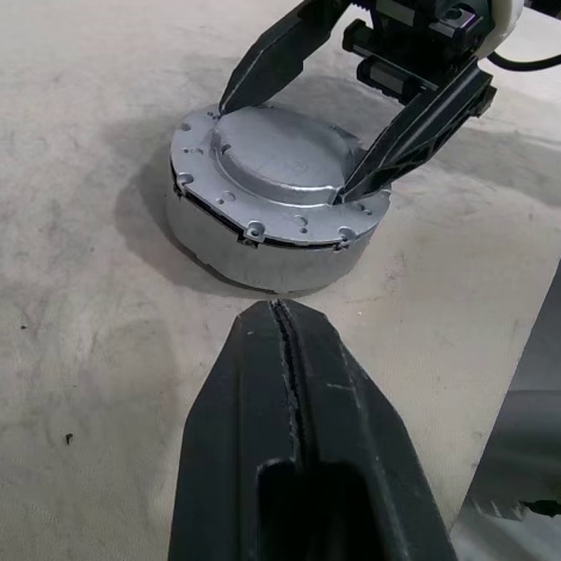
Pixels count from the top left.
Q: How wide is the round grey motor housing, for grasping purposes?
A: 3.1 inches
Q: Please report the distance between the lens and the round grey motor housing.
A: 7.0 inches
